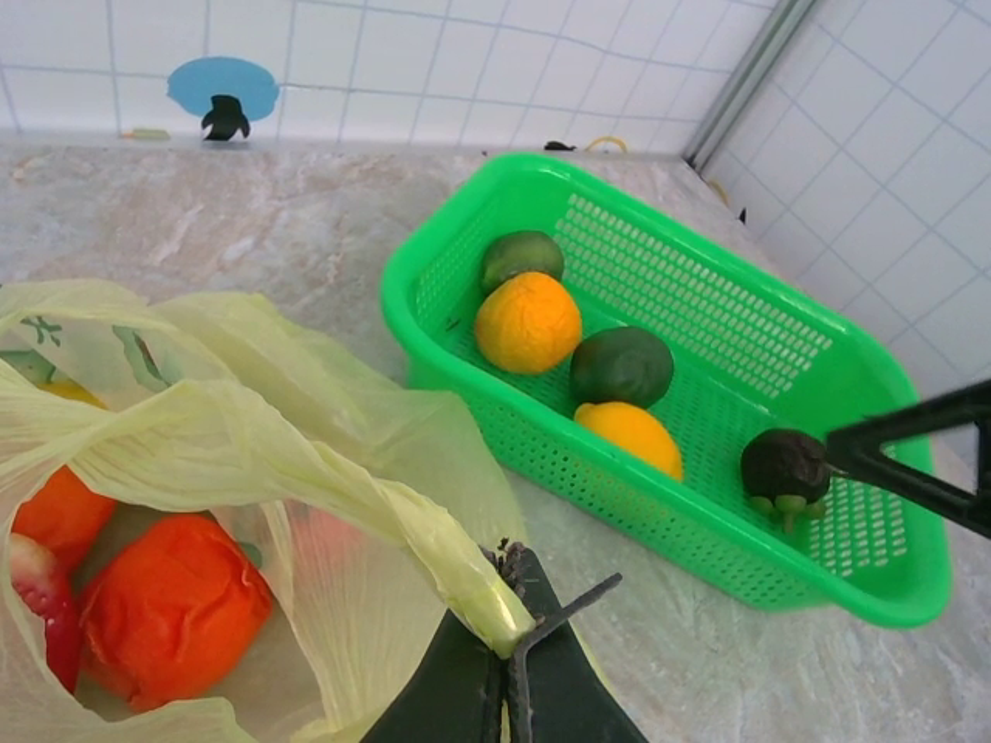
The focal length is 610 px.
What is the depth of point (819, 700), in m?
0.379
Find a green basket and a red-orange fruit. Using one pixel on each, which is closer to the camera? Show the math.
Green basket: at (867, 596), depth ≈ 31.4 cm
Red-orange fruit: at (171, 604), depth ≈ 23.7 cm
Depths: 23.7 < 31.4
Closer to the camera: red-orange fruit
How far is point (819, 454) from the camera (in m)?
0.440
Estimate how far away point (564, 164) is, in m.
0.488
